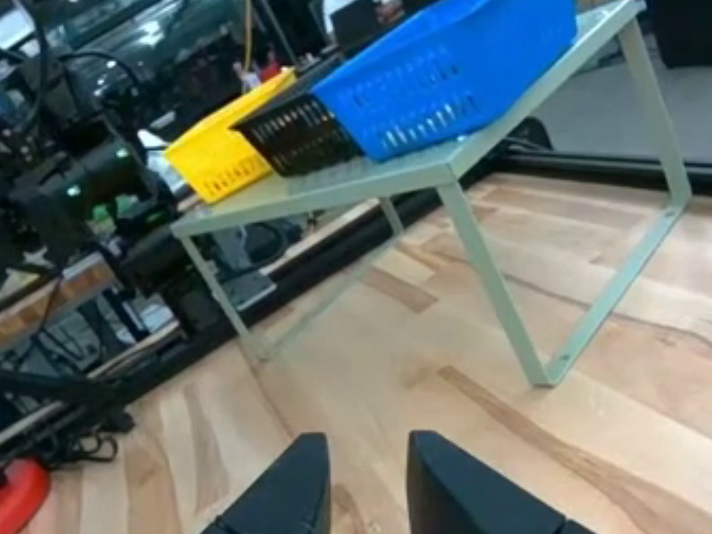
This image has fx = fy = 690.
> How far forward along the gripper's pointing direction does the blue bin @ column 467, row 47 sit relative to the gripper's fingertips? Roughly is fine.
About 33 cm
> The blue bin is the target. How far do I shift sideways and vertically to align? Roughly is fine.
7 cm to the right / 8 cm up
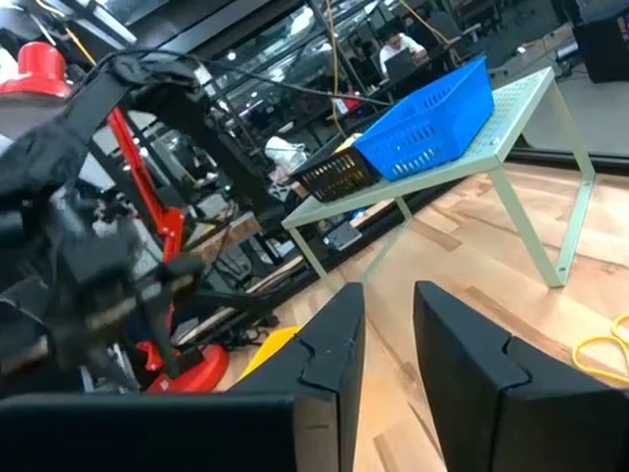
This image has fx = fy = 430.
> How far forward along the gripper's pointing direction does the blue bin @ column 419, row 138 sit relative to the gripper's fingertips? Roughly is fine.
About 32 cm
